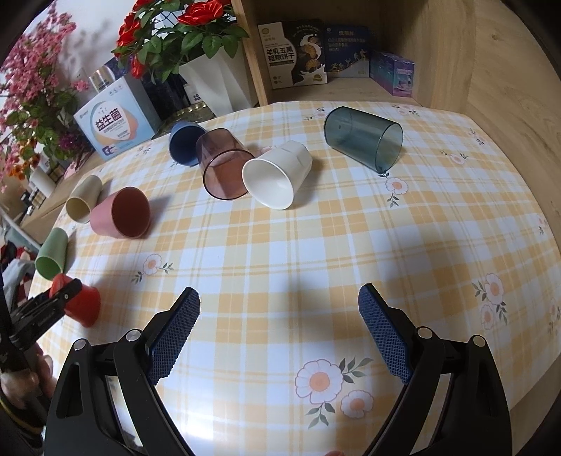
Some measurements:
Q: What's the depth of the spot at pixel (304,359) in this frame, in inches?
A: approx. 6.1 in
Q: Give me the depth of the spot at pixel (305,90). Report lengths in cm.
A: approx. 51.0 cm
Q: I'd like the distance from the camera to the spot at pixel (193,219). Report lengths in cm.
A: approx. 26.4 cm
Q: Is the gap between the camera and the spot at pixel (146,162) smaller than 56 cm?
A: yes
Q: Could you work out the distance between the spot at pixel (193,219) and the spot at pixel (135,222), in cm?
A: approx. 9.5 cm
